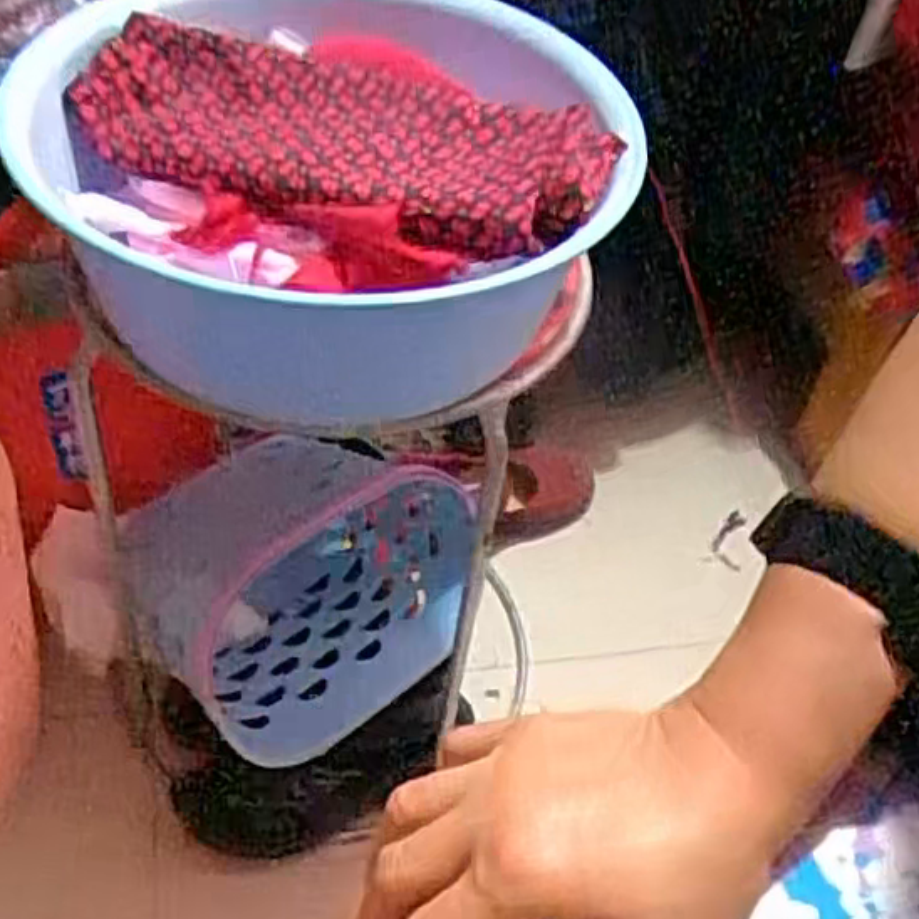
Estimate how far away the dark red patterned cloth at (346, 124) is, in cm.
49.9
